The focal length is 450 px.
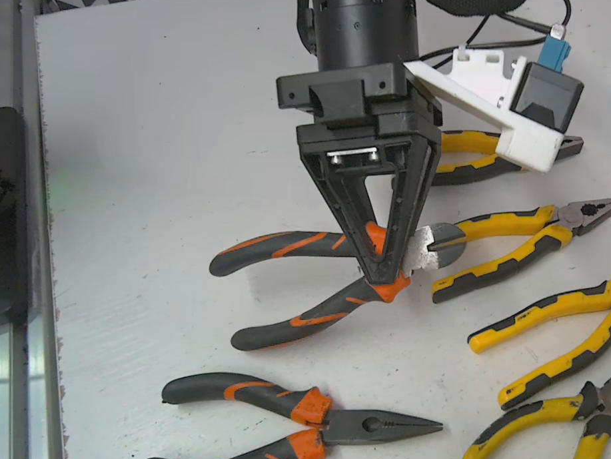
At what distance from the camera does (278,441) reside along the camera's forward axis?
0.256m

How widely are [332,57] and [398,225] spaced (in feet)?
0.276

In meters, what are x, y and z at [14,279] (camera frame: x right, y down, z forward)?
(-0.176, 0.032, 0.345)

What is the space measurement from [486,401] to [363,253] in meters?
0.118

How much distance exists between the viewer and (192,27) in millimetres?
530

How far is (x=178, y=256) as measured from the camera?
353mm

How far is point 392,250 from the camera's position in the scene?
0.805 feet

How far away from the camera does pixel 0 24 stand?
0.543 metres

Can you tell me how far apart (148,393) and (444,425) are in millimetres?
180

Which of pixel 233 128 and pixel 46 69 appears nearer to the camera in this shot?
pixel 233 128

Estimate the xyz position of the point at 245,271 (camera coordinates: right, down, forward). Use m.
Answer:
(-0.037, 0.029, 0.338)

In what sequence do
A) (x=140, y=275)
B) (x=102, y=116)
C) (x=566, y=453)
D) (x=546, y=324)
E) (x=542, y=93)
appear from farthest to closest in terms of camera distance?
(x=102, y=116) → (x=140, y=275) → (x=546, y=324) → (x=566, y=453) → (x=542, y=93)

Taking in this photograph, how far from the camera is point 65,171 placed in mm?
416

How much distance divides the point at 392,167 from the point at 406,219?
1.06 inches

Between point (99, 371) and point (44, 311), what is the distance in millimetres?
59

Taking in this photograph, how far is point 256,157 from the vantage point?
40.2 centimetres

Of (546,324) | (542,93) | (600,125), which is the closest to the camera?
(542,93)

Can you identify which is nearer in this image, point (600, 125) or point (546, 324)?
point (546, 324)

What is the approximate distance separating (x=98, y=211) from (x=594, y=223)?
0.382 m

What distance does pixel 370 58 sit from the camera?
21.4cm

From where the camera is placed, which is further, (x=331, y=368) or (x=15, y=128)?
(x=15, y=128)

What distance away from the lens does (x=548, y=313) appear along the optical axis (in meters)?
0.273

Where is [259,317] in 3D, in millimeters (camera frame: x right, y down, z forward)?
(-27, 56, 315)
